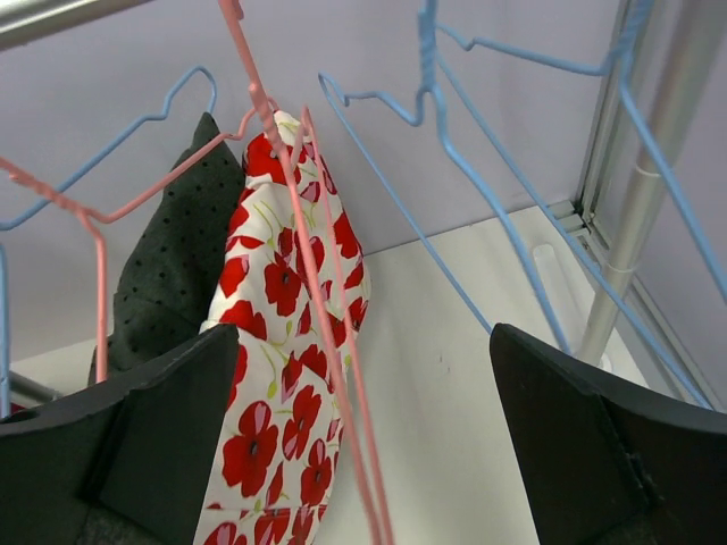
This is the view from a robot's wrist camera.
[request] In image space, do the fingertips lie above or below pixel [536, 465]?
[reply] Above.
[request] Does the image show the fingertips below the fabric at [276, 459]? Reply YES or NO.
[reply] NO.
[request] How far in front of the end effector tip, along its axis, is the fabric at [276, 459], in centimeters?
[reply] Approx. 3.0 centimeters.
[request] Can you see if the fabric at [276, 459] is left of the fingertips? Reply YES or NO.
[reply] YES.
